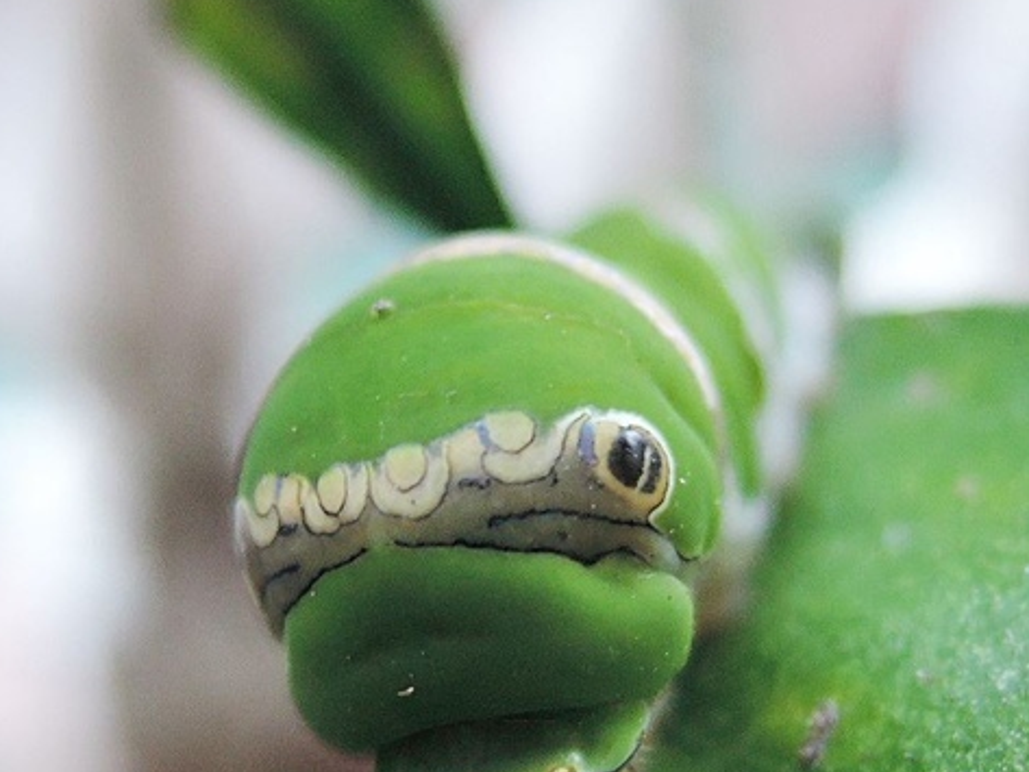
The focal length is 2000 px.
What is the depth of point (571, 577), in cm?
4.9
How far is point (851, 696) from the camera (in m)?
0.05
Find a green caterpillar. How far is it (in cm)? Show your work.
Position in the image: (521, 501)
Edges: (364, 751), (703, 207)
Apparent size = √((703 - 364)² + (751 - 207)²) = 641 px
True size ≈ 1.6 cm
Distance = focal length · true size / apparent size = 2000 · 1.6 / 641 = 5.0 cm
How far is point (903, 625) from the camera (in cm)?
5.1
